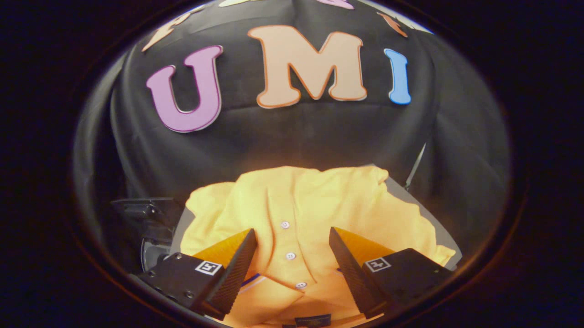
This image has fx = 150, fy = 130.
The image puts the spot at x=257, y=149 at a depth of 0.455m.
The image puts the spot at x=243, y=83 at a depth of 0.303m.
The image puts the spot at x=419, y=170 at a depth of 0.770m.
